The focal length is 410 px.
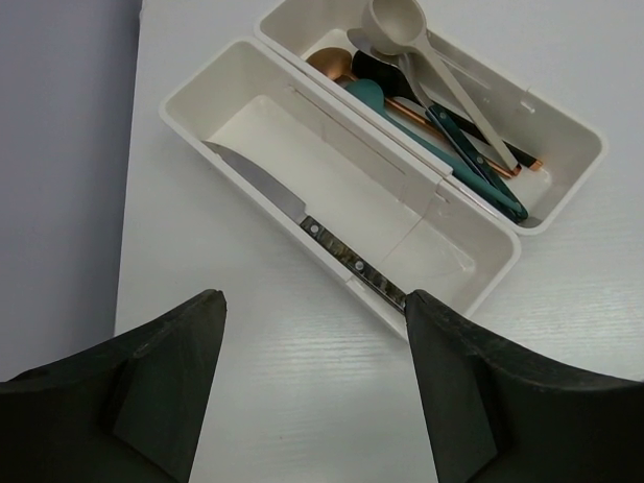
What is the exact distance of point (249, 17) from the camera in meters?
0.413

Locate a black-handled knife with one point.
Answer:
(306, 218)

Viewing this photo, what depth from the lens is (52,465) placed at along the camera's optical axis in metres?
0.061

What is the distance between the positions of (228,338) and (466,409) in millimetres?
255

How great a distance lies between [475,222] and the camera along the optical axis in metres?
0.274

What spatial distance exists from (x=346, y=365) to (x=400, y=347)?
0.042m

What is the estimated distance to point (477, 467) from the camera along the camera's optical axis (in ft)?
0.247

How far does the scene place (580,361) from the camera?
0.928ft

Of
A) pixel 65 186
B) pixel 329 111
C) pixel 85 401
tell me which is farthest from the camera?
pixel 65 186

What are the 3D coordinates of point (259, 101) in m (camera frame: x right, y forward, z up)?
(-0.056, 0.372, 0.126)

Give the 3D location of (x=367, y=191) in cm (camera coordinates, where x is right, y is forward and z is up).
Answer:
(3.8, 33.5, 4.1)

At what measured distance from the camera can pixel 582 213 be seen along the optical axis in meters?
0.317

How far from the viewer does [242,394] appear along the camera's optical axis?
298mm

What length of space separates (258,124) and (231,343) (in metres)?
0.190

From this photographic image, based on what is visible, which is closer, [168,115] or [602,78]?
[168,115]

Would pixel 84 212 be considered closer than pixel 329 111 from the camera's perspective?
No

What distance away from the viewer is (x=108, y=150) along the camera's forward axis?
378mm

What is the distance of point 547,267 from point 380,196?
0.457 feet
